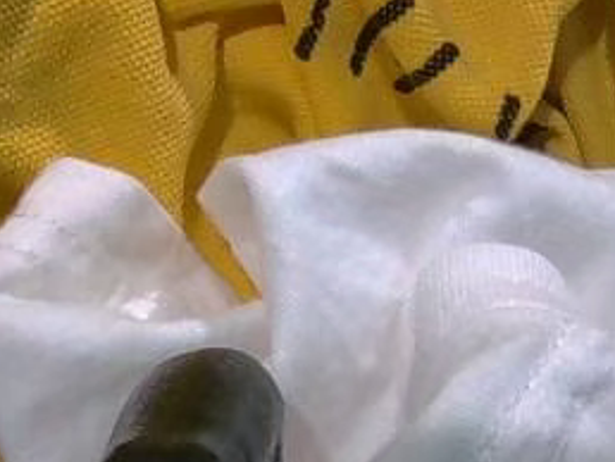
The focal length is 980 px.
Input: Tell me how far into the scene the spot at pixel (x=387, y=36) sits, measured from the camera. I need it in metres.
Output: About 0.152 metres from the camera.
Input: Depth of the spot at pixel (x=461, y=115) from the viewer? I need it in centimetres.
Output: About 15.2 centimetres.
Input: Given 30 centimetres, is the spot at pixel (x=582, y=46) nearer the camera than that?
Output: yes
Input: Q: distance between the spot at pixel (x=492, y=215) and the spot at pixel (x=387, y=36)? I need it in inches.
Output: approx 1.3 inches
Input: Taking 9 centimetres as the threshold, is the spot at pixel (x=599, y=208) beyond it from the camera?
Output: yes
